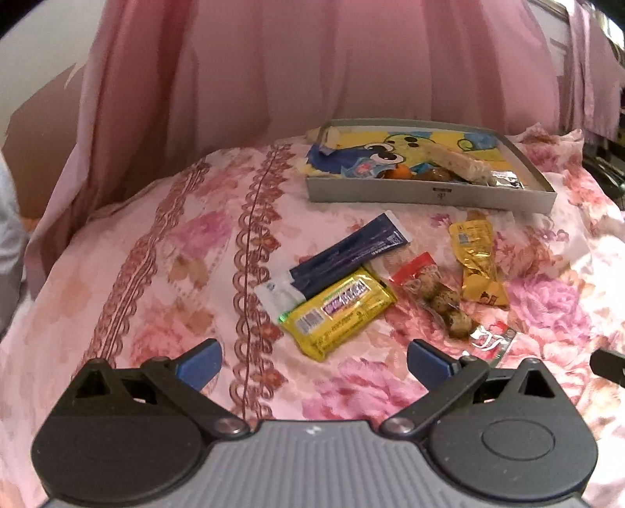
**From this vantage point, how far off is the point at (535, 155)?**
Somewhere near 422 millimeters.

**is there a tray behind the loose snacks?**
yes, there is

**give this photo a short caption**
wrapped snacks on floral fabric

**From where the camera stands, is the pink curtain at (313, 59) or the yellow wrapped candy bar at (340, 309) closer?**
That's the yellow wrapped candy bar.

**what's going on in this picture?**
a gripper is facing a few wrapped snacks lying on a pink floral cloth, with a shallow tray holding more items behind them and pink curtains in the background.

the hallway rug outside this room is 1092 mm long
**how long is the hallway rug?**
1092 mm

**What distance is the floral pink bedsheet at (164, 274) from the camera at?**
Around 316 millimeters.

